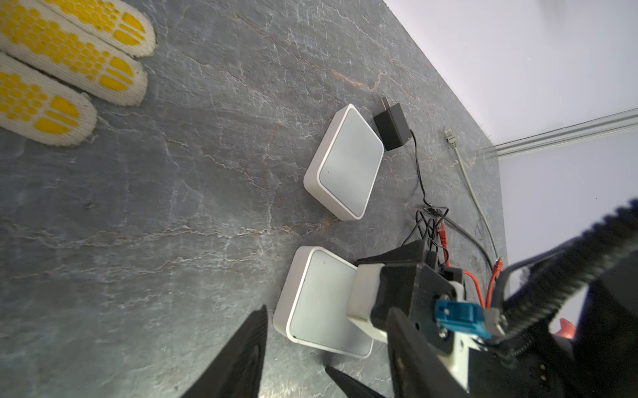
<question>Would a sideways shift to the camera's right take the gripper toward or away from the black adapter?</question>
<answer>Toward.</answer>
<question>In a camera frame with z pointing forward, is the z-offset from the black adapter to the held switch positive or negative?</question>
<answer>Negative.</answer>
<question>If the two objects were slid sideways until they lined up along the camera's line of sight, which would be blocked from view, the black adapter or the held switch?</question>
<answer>The black adapter.</answer>
